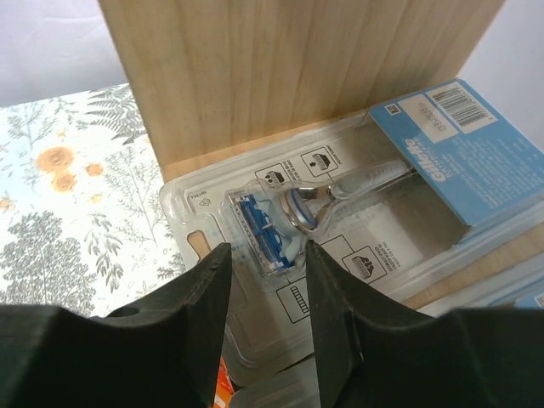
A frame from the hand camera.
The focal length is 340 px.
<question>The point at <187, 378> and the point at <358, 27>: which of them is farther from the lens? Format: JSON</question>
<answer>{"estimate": "point at <358, 27>"}</answer>
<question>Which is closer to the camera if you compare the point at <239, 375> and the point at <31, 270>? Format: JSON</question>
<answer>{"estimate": "point at <239, 375>"}</answer>
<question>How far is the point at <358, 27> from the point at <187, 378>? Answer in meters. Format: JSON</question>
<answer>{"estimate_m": 0.156}</answer>
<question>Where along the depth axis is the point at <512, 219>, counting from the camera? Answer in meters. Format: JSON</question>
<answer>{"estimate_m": 0.171}</answer>
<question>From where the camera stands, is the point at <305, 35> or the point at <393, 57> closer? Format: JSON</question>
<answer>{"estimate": "point at <305, 35>"}</answer>
